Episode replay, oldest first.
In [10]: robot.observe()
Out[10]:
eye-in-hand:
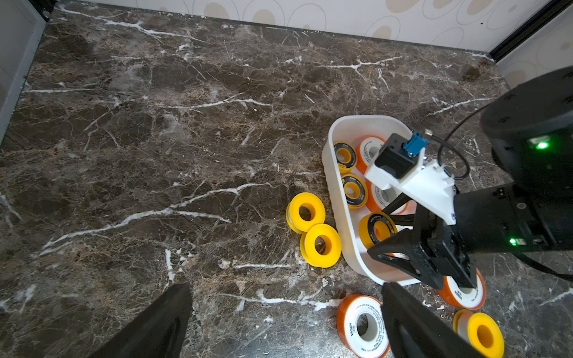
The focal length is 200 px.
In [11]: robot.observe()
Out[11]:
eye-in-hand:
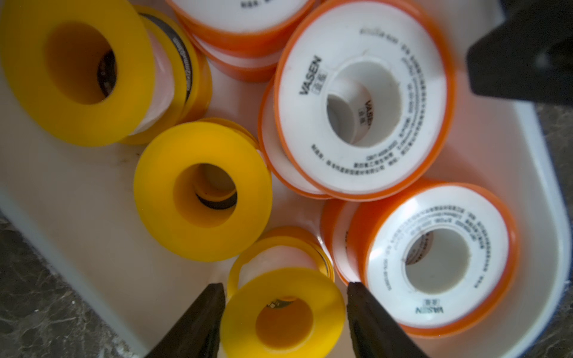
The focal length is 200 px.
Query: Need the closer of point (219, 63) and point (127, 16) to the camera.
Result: The closer one is point (127, 16).
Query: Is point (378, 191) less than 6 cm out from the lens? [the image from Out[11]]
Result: no
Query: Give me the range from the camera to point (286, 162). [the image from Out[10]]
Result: 35.9 cm from the camera.
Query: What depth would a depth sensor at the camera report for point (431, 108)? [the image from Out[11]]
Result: It's about 8.0 cm away.
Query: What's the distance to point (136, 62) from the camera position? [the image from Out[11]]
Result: About 7.5 cm from the camera.
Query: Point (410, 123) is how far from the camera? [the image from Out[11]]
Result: Its depth is about 8.1 cm.
